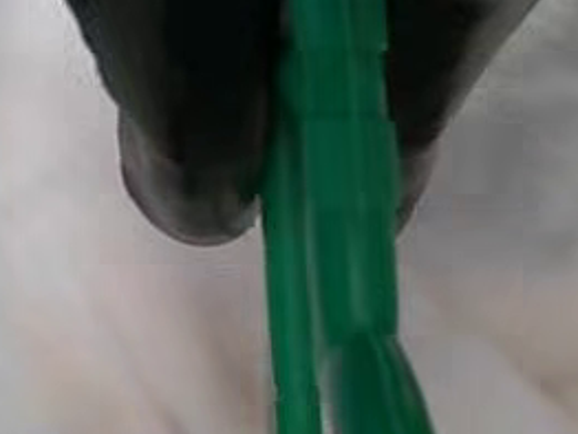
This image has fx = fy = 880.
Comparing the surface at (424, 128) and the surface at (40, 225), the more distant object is the surface at (40, 225).
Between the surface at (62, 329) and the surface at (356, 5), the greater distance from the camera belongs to the surface at (62, 329).
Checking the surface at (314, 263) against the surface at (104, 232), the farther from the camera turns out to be the surface at (104, 232).
